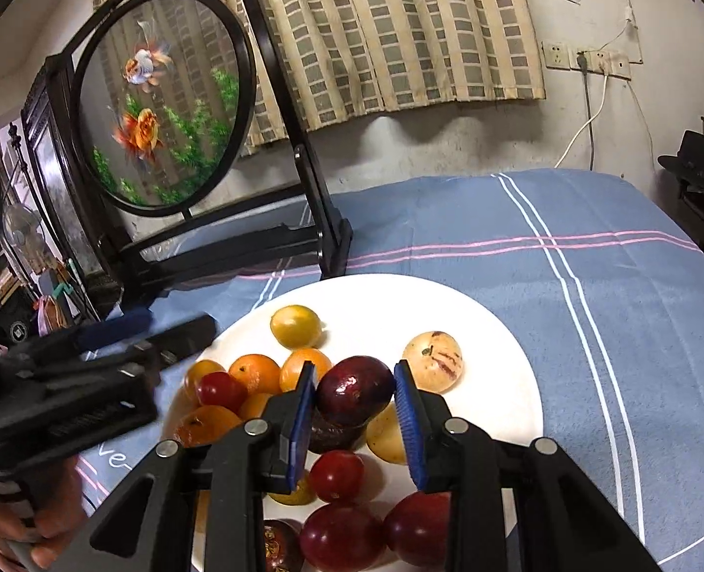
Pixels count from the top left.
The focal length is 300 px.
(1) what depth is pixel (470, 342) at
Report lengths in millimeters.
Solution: Roughly 185 mm.
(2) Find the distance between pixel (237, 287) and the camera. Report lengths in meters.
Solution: Roughly 0.364 m.
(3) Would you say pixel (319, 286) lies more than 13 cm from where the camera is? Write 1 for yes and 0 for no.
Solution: 1
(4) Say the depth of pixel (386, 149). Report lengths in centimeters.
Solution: Roughly 85.7 cm.
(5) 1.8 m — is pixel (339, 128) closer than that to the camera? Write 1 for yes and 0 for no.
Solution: 1
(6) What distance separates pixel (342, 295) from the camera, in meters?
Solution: Roughly 0.258 m.
